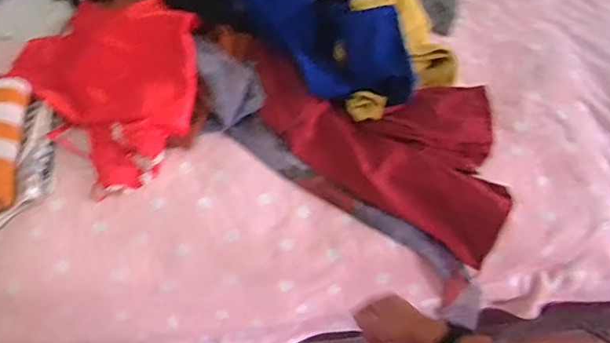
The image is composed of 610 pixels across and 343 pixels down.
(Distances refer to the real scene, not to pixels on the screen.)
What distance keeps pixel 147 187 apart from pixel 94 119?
0.158m

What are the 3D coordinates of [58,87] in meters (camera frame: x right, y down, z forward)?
(-0.466, -0.159, 0.953)

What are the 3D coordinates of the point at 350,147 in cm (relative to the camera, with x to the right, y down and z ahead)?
(7.9, -4.1, 95.8)

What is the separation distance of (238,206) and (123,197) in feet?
0.665

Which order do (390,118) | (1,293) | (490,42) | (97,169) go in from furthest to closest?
(490,42), (390,118), (97,169), (1,293)

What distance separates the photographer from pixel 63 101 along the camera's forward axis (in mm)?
936

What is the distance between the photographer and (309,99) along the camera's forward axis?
97.1cm

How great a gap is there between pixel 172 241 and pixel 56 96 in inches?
14.01

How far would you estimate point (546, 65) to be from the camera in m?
1.164

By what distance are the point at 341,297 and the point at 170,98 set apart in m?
0.462

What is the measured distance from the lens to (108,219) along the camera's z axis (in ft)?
2.850

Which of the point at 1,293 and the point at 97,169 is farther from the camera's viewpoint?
the point at 97,169

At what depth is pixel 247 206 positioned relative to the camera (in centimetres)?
92.3

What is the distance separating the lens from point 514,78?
1.142m

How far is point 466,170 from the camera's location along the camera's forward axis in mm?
950

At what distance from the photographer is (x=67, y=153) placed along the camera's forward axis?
2.972ft

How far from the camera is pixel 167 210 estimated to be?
35.29 inches

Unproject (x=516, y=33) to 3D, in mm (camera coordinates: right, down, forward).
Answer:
(448, -292, 1198)

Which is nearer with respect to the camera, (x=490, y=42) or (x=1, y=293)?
(x=1, y=293)

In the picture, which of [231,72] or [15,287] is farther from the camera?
[231,72]

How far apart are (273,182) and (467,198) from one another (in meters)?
0.334

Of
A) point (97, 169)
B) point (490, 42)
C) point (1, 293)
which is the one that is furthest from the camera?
point (490, 42)

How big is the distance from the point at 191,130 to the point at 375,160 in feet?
1.105
